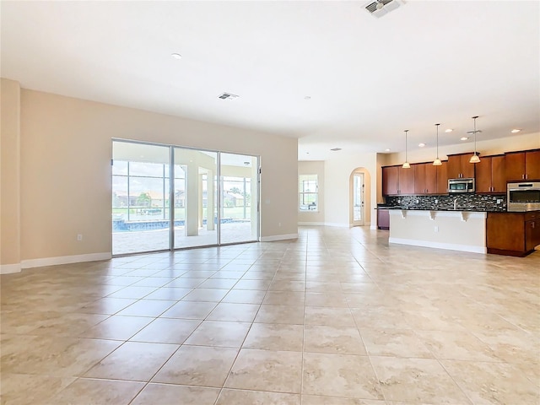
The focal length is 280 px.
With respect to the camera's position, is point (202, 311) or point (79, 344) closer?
point (79, 344)

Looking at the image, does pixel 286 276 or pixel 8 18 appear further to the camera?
pixel 286 276

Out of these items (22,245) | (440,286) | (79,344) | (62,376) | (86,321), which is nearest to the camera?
(62,376)

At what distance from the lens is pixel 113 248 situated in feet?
20.4

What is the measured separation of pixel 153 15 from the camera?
8.99ft

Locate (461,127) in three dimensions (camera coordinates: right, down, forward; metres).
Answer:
(4.73, -1.85, 7.00)

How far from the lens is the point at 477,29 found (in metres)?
2.94

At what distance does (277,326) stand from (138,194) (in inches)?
189

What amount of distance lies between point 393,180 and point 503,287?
7470 millimetres

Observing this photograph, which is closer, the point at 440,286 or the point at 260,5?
the point at 260,5

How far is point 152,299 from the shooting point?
10.6 ft

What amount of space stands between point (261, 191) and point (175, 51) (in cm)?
455

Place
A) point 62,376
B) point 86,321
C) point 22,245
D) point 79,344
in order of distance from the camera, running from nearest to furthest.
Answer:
point 62,376 → point 79,344 → point 86,321 → point 22,245

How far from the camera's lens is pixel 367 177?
12766 mm

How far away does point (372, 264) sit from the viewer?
4945 mm

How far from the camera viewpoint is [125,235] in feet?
26.1

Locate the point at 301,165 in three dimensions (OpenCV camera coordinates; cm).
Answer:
(143, -166, 1280)

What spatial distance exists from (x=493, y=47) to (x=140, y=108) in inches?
224

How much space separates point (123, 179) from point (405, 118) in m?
6.13

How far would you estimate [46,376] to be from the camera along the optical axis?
5.91 feet

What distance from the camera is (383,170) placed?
10938 mm

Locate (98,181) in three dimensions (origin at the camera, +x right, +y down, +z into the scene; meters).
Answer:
(-3.24, -0.39, 5.34)

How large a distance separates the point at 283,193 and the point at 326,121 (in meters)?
2.48
